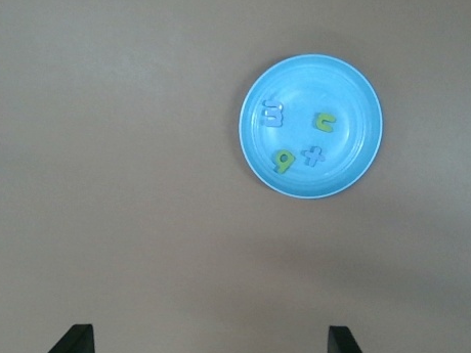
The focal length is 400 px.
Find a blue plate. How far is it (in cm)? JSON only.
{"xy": [310, 122], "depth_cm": 57.3}
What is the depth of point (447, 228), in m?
0.601
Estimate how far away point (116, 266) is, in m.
0.631
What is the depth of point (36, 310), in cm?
65.0
